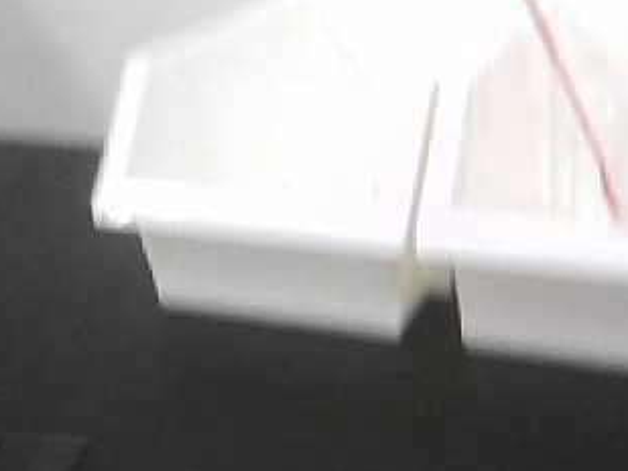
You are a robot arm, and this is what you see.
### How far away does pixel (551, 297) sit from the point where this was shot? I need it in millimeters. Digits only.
414

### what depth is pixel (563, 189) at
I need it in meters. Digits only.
0.52

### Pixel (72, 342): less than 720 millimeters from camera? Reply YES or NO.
YES

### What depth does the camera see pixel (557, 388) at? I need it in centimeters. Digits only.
41

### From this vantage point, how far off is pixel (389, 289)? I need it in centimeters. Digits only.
45

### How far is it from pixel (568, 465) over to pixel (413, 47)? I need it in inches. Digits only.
13

